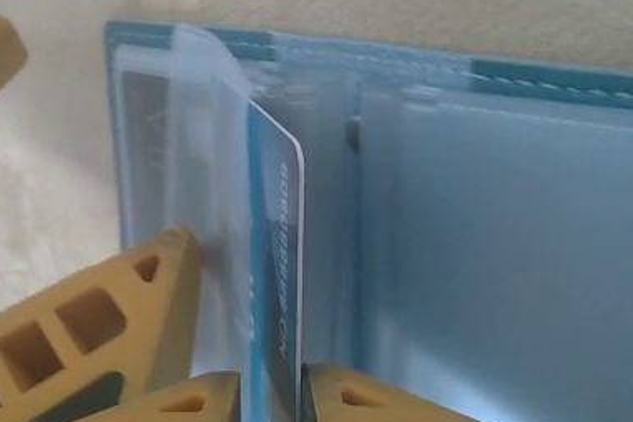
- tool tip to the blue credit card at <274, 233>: 2.5 cm
